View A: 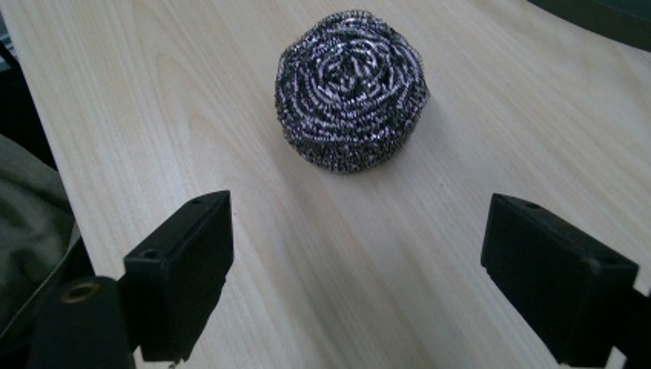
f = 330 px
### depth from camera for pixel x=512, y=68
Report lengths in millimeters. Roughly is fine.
158mm.

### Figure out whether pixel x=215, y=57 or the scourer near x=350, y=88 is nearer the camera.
The scourer near x=350, y=88.

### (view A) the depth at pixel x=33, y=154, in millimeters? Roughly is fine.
262mm.

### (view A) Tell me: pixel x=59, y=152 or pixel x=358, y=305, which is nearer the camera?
Pixel x=358, y=305.

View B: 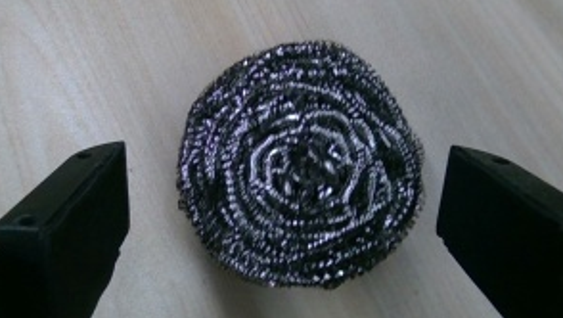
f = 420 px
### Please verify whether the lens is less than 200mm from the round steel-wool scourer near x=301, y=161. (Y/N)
Y.

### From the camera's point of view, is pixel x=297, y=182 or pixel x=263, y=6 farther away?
Pixel x=263, y=6.

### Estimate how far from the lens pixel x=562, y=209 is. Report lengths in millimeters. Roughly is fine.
72mm.

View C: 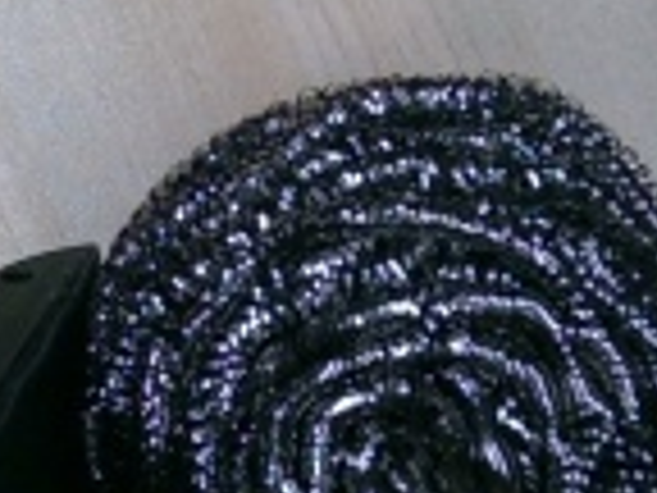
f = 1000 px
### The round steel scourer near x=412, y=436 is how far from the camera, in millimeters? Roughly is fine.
74mm.

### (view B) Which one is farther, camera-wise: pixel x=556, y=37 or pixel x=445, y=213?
Pixel x=556, y=37.

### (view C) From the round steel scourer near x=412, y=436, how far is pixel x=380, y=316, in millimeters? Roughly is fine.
9mm.

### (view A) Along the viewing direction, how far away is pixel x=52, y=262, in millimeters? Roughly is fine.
251mm.

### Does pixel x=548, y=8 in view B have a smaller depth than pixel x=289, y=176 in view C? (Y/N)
N.

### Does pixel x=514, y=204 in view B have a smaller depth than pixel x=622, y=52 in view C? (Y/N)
Y.

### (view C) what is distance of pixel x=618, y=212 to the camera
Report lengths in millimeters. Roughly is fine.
74mm.

